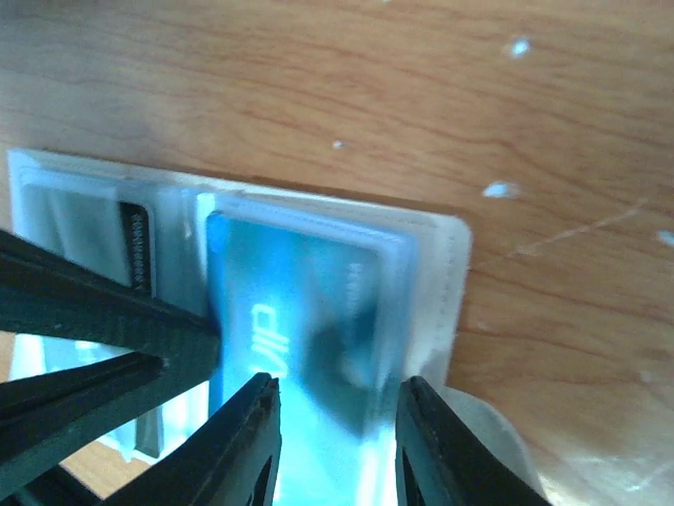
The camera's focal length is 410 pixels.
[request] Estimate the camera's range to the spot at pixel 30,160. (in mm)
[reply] Around 145 mm.
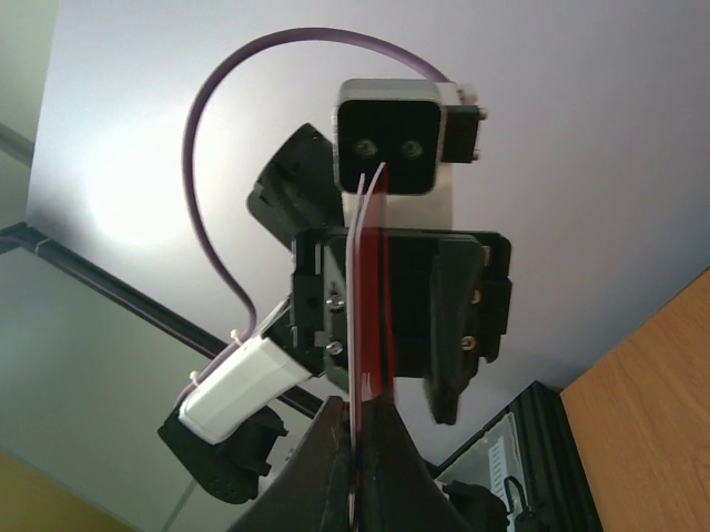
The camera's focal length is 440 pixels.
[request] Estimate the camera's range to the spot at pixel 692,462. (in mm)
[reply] Around 400 mm.
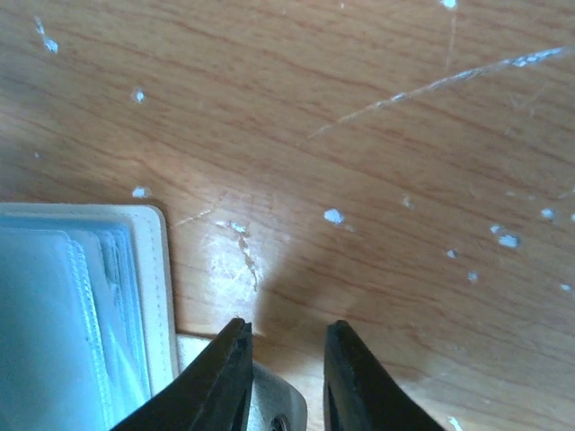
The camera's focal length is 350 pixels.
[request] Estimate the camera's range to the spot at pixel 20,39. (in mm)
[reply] Around 102 mm.
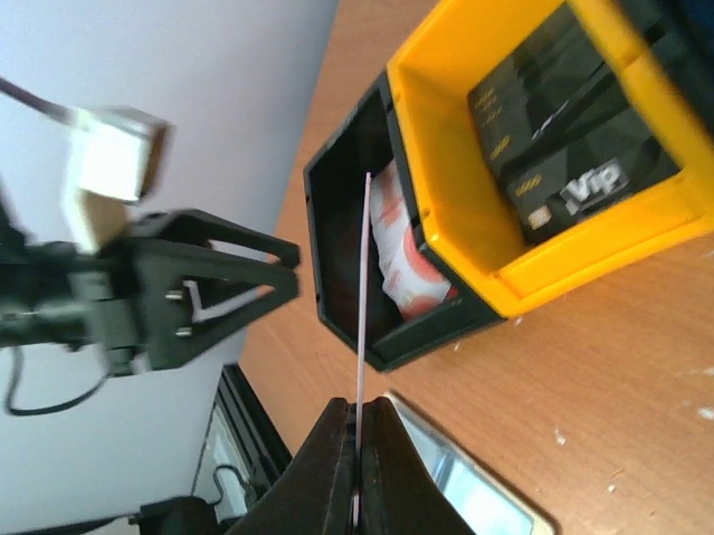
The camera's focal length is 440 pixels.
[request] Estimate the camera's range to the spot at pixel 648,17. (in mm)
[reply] Around 156 mm.
